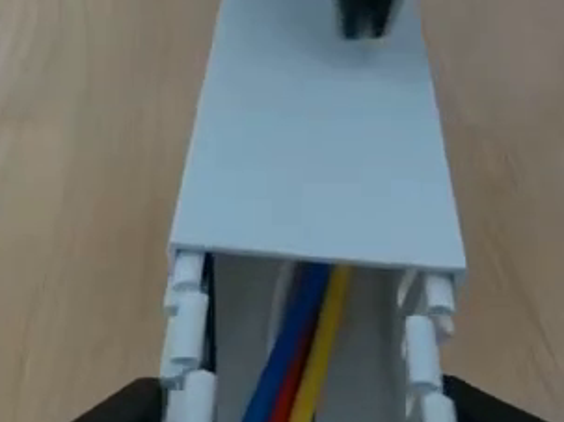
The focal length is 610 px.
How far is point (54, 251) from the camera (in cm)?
16.1
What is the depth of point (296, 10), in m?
0.143
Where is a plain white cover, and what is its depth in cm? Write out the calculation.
Pixel: (319, 145)
Opposite edges: (199, 100), (439, 127)
Size in the image = √((439 - 199)² + (127 - 100)²) = 242 px
True size ≈ 4.9 cm
Depth = focal length · true size / size in the image = 610 · 4.9 / 242 = 12.4 cm
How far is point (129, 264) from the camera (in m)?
0.159
